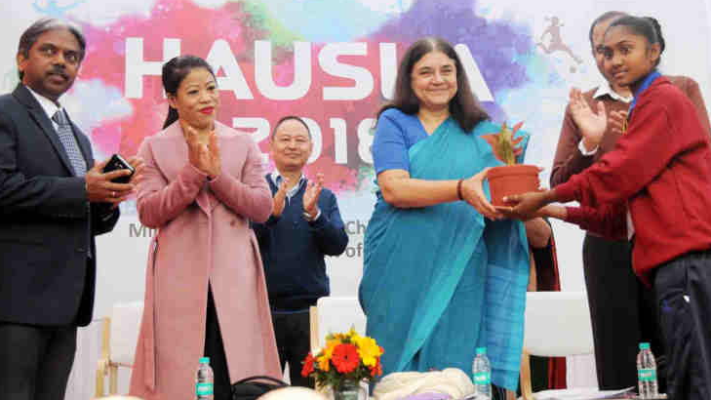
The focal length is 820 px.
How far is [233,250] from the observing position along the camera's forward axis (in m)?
2.90

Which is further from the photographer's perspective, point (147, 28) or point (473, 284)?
point (147, 28)

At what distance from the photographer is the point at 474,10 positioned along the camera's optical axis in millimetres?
5354

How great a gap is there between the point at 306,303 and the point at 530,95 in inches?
85.0

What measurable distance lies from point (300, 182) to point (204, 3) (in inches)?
58.9

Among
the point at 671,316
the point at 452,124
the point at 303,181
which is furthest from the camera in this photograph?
the point at 303,181

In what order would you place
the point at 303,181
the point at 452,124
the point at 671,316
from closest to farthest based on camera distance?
the point at 671,316 → the point at 452,124 → the point at 303,181

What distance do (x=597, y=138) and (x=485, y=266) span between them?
2.85 ft

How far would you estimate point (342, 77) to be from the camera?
17.2ft

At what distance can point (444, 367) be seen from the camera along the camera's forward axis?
9.02 ft

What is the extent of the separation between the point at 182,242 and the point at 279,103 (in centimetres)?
242

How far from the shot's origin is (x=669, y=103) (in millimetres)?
2621

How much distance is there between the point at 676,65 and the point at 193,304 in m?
3.92

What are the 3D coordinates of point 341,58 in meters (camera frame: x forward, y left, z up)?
(5.25, 0.09, 0.91)

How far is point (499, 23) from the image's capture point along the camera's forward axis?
535 cm

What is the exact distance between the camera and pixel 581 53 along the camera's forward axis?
5371mm

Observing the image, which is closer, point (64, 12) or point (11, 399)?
point (11, 399)

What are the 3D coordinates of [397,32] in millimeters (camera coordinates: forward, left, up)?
(5292, -271, 1079)

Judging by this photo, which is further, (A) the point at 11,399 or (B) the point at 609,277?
(B) the point at 609,277

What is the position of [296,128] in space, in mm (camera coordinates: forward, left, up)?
(4687, 335, 410)

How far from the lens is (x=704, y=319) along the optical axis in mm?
2423

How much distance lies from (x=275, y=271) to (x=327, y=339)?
5.15 ft

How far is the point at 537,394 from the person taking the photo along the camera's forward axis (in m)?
2.83
